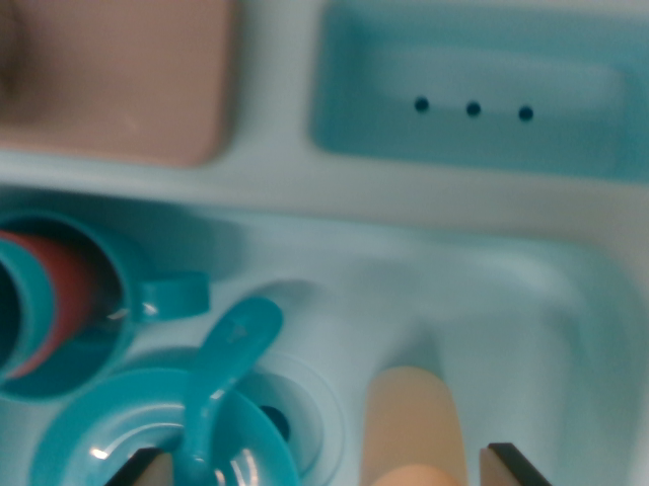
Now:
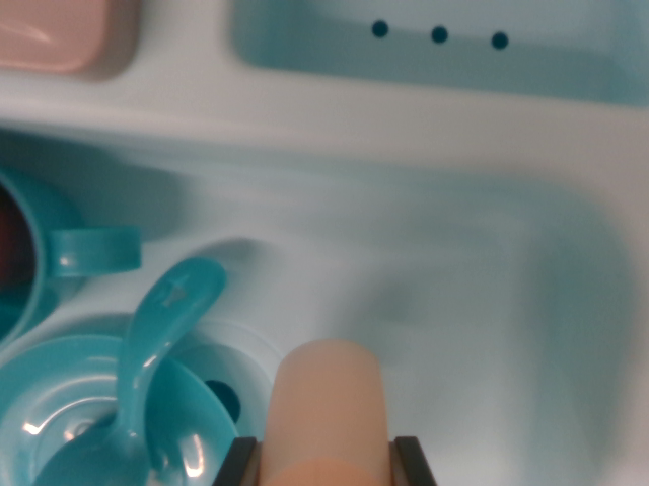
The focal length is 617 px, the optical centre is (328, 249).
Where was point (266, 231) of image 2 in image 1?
[314, 273]
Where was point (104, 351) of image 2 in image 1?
[171, 382]
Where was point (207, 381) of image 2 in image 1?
[261, 406]
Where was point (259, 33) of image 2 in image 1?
[325, 117]
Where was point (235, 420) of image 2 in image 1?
[287, 441]
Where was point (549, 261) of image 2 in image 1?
[566, 302]
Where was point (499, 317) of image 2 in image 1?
[521, 349]
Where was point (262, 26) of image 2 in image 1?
[327, 110]
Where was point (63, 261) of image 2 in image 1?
[147, 309]
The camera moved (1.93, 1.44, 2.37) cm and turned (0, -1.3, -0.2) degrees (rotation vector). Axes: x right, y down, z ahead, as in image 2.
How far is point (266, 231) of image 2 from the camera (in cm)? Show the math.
Match in image 1: (314, 273)
Lens distortion: small
Without the rotation = (314, 273) rotated by (0, 1.3, 0.2) degrees = (328, 273)
Parallax in x = 328 − 266 = 62 px
Pixels from centre = 328 − 328 = 0 px
Depth = (focal length × move right − pixels from centre × move ahead) / parallax = (617 × 1.93 − 0 × 2.37) / 62 = (1190.81 − 0) / 62 = 1190.81 / 62 = 19.2 cm
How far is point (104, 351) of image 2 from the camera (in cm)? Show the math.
Match in image 1: (171, 382)
Lens distortion: small
Without the rotation = (171, 382) rotated by (0, 1.3, 0.2) degrees = (185, 381)
Parallax in x = 185 − 104 = 81 px
Pixels from centre = 185 − 328 = -143 px
Depth = (focal length × move right − pixels from centre × move ahead) / parallax = (617 × 1.93 − (-143) × 2.37) / 81 = (1190.81 − (-338.91)) / 81 = 1529.72 / 81 = 18.9 cm
